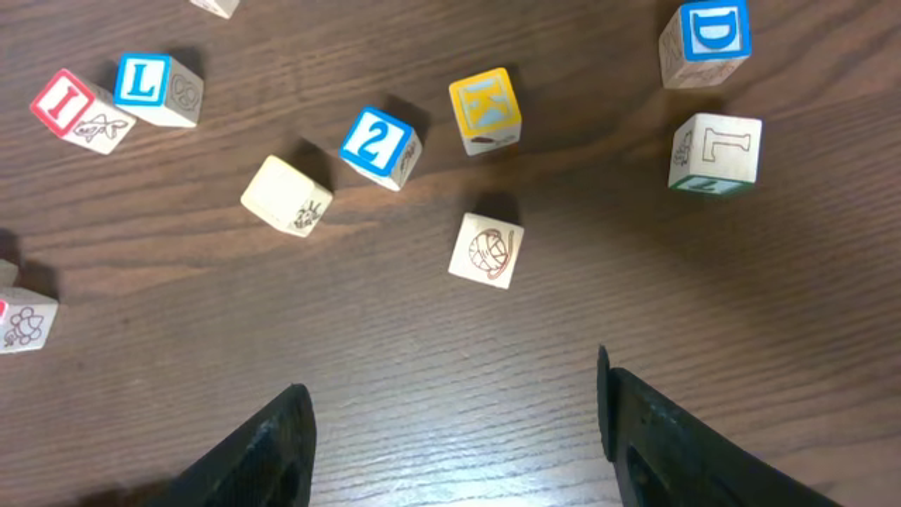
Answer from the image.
If someone pokes the right side of the drawing-faced cube at (158, 86) from the camera's perspective, does it slide closer or farther with respect to the pale-topped wooden cube at (489, 238)?
Options: farther | closer
Answer:
farther
The drawing-faced cube at (158, 86) sits toward which compass direction, east or west, if this photo was taken with the camera level and looking north?
Options: east | west
Answer:
west
If the photo were read like a map with north at the top, which of the pale-topped wooden cube at (489, 238) or the drawing-faced cube at (158, 86) would be further south?
Options: the pale-topped wooden cube | the drawing-faced cube
Answer:
the pale-topped wooden cube
